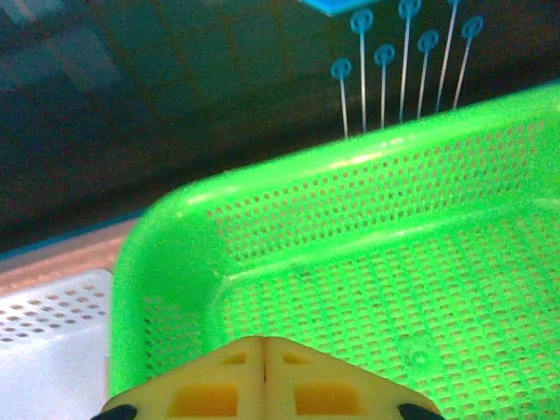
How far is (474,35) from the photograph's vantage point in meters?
0.352

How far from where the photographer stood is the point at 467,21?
0.339 metres

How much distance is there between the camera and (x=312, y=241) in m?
0.349

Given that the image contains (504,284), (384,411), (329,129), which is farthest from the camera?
(329,129)

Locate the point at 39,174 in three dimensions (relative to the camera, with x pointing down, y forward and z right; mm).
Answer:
(-31, 359, -212)

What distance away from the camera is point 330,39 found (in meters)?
0.321

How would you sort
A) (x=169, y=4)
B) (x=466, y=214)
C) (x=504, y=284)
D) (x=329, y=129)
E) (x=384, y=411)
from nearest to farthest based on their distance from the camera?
(x=384, y=411) < (x=169, y=4) < (x=504, y=284) < (x=466, y=214) < (x=329, y=129)

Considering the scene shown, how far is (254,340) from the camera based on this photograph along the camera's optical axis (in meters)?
0.088

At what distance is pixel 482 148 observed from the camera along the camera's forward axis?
1.002 feet

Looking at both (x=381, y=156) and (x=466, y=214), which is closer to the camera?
(x=381, y=156)

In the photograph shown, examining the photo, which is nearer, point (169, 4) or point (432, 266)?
point (169, 4)

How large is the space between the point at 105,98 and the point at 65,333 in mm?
204

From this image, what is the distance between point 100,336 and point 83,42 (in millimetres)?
237

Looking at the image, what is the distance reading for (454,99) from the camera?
41.5cm

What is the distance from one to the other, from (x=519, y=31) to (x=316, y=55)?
0.179 m

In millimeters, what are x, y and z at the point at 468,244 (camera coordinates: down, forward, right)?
(27, 338, 148)

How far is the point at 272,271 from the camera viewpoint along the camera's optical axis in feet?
1.167

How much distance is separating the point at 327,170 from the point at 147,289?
147 millimetres

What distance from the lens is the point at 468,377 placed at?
29.4 centimetres

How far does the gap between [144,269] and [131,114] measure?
0.425 feet

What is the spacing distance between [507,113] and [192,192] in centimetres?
22.0

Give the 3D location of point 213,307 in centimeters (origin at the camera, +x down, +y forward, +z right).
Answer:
(7.9, 34.2, -5.4)
